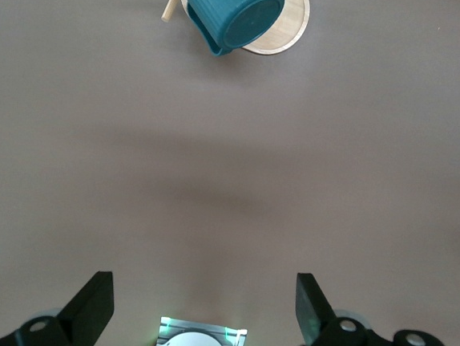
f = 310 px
What is the remaining forward travel for the fingers to reach the cup at x=228, y=2? Answer in a sentence. Looking down the gripper's axis, the fingertips are behind the cup at x=228, y=2 by 5 inches.
Up-down offset from the TCP line to the cup at x=228, y=2, per the wrist camera? Answer in a sentence. In the tool frame, the up-or-down offset from the tool line to the cup at x=228, y=2 is 7 inches up.
Is the cup at x=228, y=2 further left than the gripper is? True or false? False.
